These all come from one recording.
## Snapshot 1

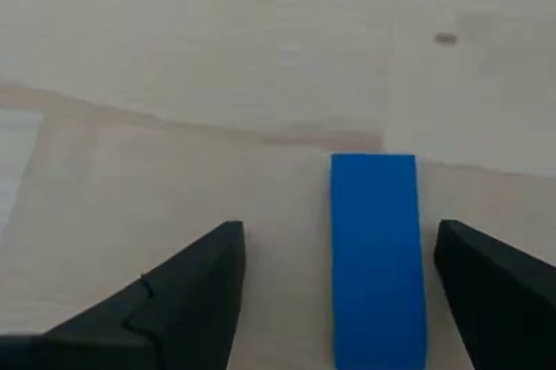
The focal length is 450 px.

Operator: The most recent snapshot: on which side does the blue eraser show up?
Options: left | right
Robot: right
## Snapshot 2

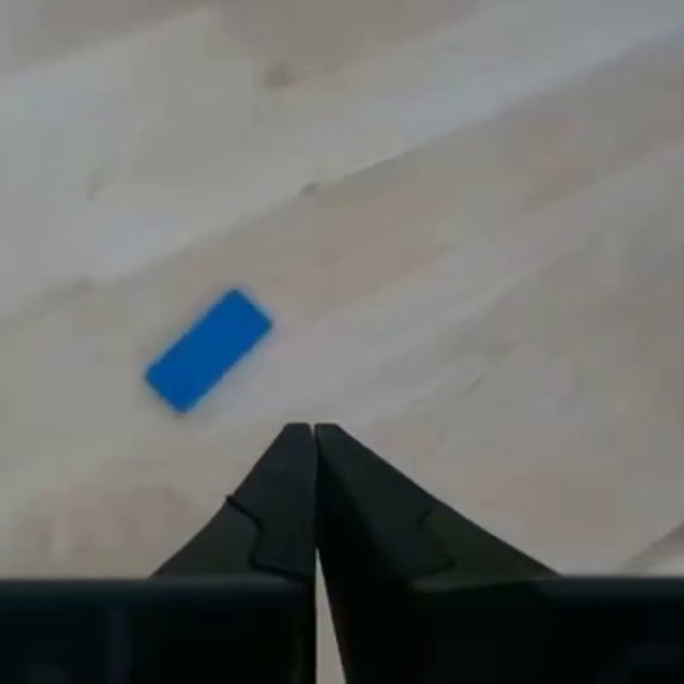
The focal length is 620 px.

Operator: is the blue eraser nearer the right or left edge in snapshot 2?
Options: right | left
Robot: left
